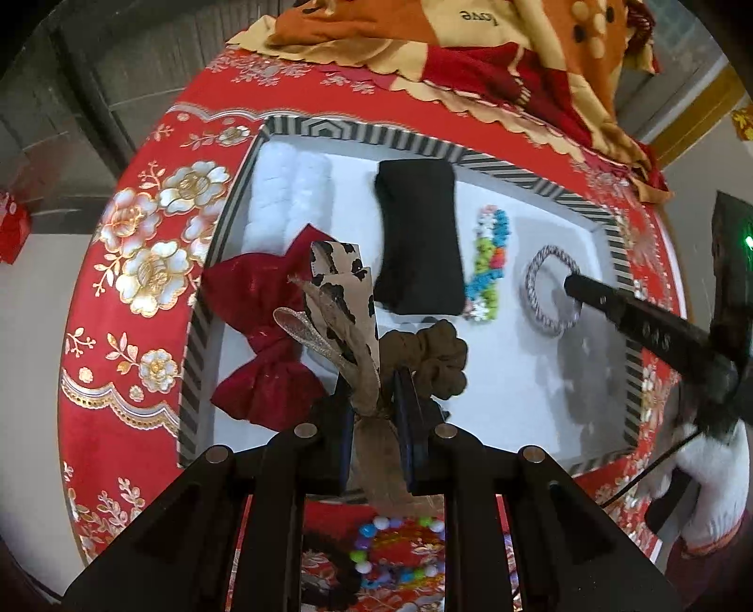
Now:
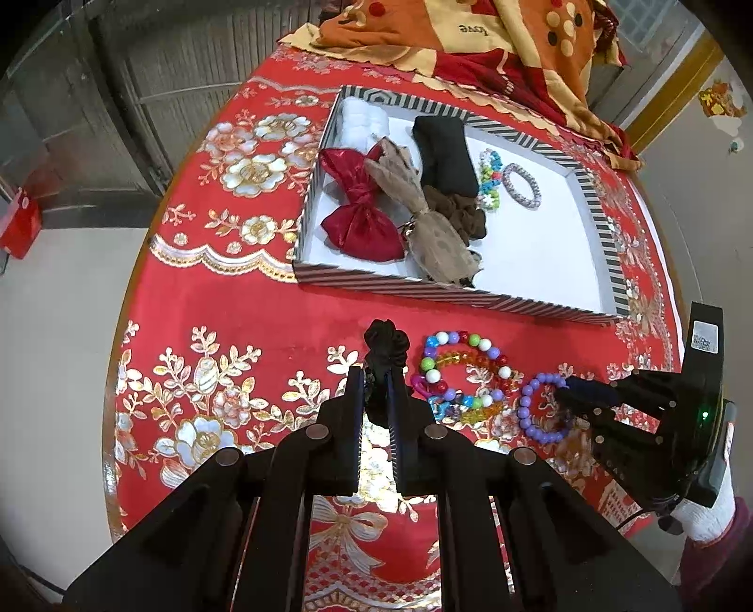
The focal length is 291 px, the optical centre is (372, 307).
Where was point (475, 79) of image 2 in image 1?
[479, 83]
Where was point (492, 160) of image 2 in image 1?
[496, 227]
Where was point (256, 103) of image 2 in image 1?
[169, 148]
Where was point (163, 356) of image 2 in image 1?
[101, 497]
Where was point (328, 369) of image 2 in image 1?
hidden
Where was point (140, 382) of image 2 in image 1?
[90, 515]
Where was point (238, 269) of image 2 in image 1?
[144, 423]
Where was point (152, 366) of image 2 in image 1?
[95, 504]
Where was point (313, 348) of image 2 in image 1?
hidden
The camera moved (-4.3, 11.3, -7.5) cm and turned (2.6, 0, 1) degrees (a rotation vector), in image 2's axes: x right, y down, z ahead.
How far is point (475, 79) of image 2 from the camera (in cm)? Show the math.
In image 1: (479, 83)
Lens distortion: too large to triangulate
Estimated depth ~ 34.6 cm
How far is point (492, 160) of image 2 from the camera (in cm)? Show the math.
In image 1: (496, 227)
Lens distortion: too large to triangulate
Estimated depth ~ 28.1 cm
